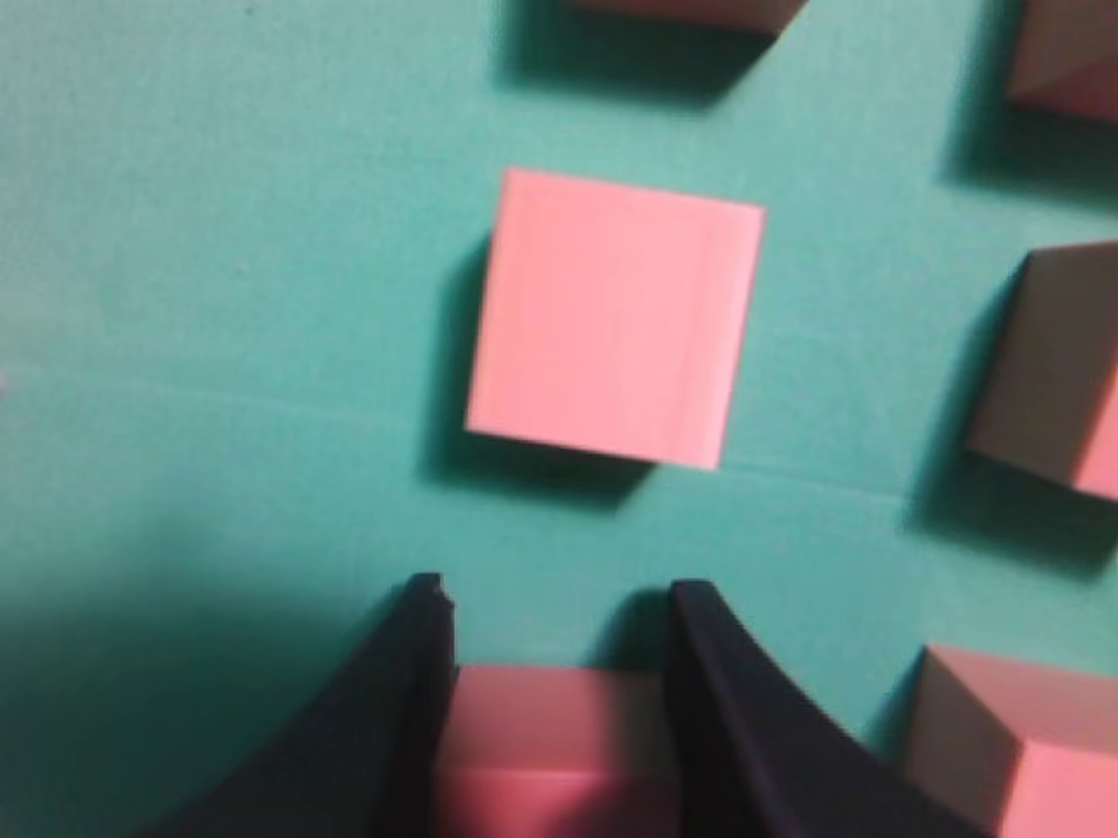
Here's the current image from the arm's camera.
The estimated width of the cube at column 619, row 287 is 3.0 centimeters.
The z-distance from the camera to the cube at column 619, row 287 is 9.9 centimeters.
